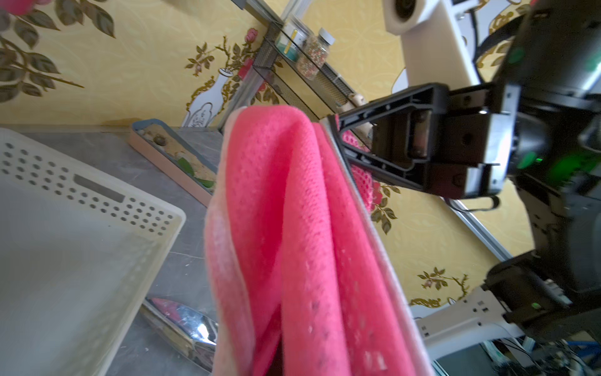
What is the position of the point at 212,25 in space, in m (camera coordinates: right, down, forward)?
(-0.225, -0.370, 0.527)

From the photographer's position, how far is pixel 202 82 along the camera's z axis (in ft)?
2.055

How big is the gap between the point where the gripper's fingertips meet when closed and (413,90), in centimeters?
12.9

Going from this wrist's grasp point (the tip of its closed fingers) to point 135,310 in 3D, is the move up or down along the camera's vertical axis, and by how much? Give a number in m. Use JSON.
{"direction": "down", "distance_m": 0.089}

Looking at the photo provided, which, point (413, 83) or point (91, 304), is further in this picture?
point (91, 304)

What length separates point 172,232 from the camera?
359mm

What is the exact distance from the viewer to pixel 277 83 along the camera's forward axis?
73.2 cm

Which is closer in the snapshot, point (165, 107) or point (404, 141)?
point (404, 141)

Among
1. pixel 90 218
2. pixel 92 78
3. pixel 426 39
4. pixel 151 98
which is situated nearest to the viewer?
pixel 426 39

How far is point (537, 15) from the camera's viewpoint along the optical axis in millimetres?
149

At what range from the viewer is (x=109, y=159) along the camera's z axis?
1.441ft

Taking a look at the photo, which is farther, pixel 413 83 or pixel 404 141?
pixel 413 83

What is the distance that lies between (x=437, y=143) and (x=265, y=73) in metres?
0.705

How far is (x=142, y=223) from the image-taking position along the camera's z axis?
14.60 inches

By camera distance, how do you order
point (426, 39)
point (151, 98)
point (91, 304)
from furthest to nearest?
point (151, 98) > point (91, 304) > point (426, 39)

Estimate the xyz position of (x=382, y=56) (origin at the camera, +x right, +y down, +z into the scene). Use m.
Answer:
(0.237, -0.350, 0.623)

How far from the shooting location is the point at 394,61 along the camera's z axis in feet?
2.013

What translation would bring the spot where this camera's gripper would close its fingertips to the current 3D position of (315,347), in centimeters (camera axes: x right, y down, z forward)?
(0.3, -1.4, -4.6)

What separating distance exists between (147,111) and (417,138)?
2.180 feet

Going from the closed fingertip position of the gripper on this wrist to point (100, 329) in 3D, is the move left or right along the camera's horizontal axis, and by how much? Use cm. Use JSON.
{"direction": "left", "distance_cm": 26.3}

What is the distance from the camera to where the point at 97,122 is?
19.07 inches

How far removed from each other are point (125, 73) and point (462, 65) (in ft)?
1.986

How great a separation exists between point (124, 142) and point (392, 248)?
81.2cm

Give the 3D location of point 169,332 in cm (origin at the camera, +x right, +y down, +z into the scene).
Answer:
(-19.8, 20.9, 31.3)

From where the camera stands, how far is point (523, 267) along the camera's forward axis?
0.331 meters

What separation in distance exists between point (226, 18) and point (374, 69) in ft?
1.420

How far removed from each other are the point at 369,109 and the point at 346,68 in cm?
61.4
